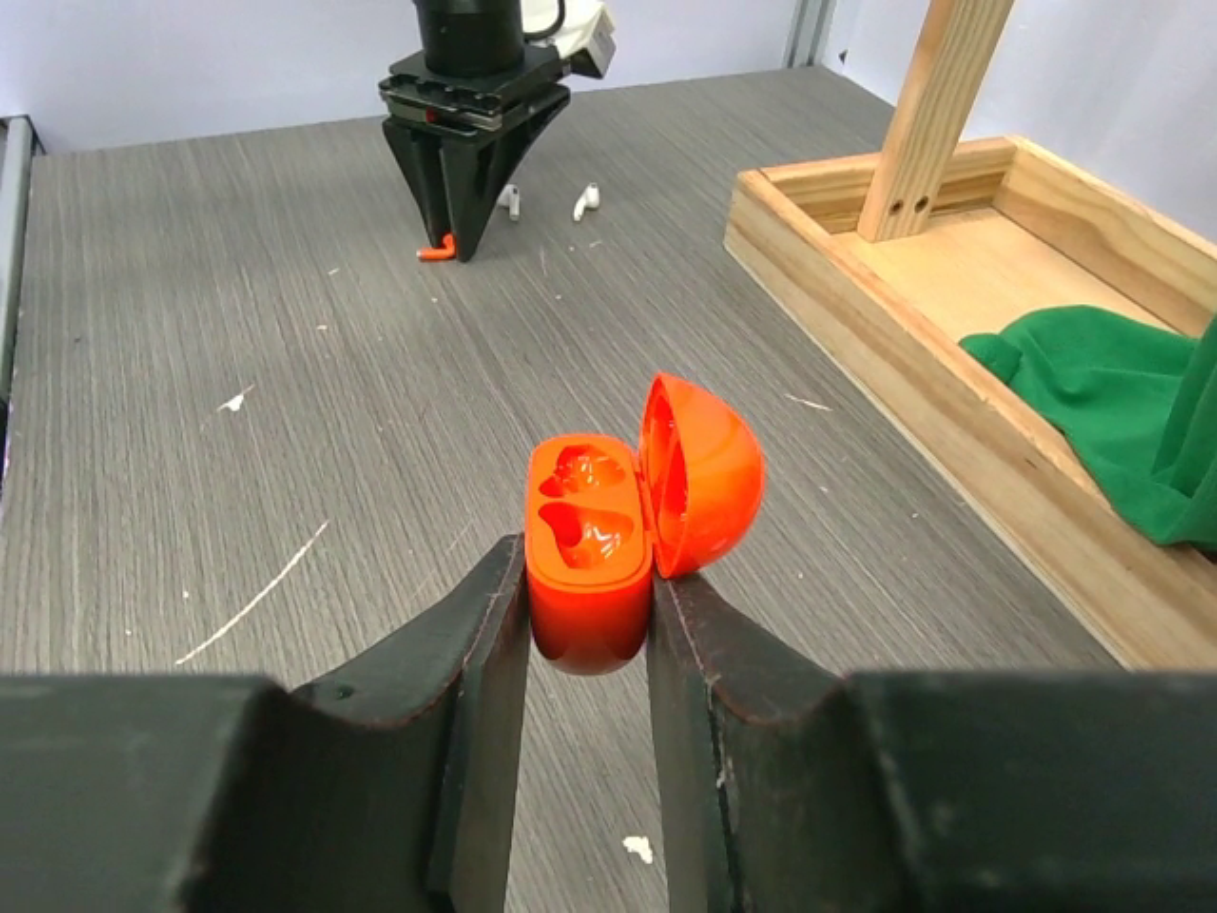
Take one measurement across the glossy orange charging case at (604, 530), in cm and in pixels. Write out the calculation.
True size ≈ 4.6 cm
Edges: (531, 610), (722, 402)
Apparent size = √((722 - 531)² + (610 - 402)²) = 282 px
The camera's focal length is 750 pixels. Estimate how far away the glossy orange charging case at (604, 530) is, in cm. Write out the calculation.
Depth = focal length × true size / apparent size = 750 × 4.6 / 282 = 12.2 cm
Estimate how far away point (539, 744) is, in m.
0.26
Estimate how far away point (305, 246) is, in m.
0.47
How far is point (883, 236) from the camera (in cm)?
50.1
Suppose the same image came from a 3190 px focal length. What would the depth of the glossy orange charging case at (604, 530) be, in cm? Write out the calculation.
Depth = focal length × true size / apparent size = 3190 × 4.6 / 282 = 52.0 cm
